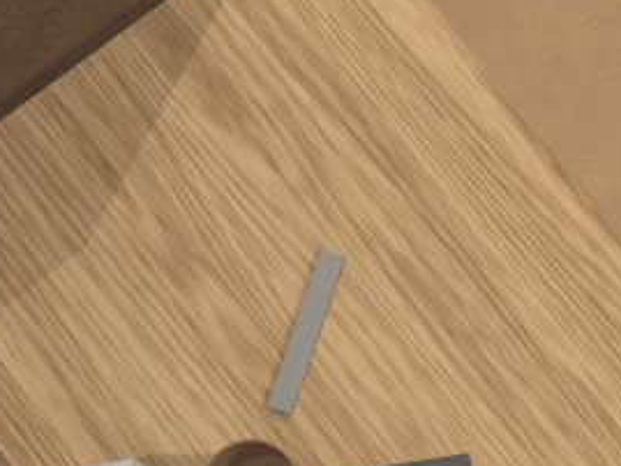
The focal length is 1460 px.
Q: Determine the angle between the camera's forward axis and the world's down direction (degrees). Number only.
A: 16
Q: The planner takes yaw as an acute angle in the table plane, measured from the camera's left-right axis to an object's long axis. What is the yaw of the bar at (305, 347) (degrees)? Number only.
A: 71
